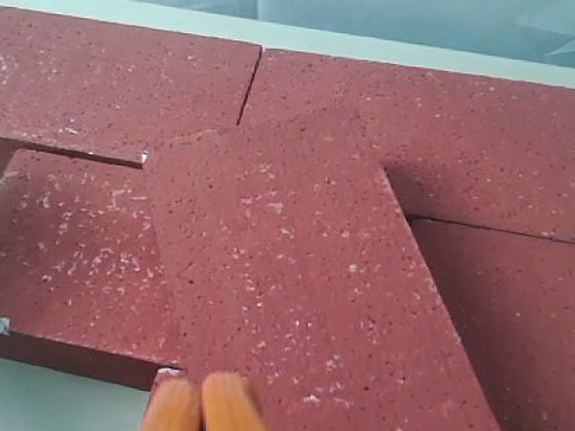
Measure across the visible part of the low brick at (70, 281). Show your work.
Actual size ~ 12.4 cm
Edges: (51, 367), (97, 163)
Size in the image = sqrt((97 - 51)**2 + (367 - 163)**2) = 209 px
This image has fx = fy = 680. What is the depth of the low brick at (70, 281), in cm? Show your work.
Depth = focal length * actual size / size in the image = 680 * 12.4 / 209 = 40.3 cm
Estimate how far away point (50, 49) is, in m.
0.47
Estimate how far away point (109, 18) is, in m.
0.56
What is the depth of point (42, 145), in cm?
42.8
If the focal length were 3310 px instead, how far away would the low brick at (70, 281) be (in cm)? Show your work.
Depth = focal length * actual size / size in the image = 3310 * 12.4 / 209 = 196.4 cm
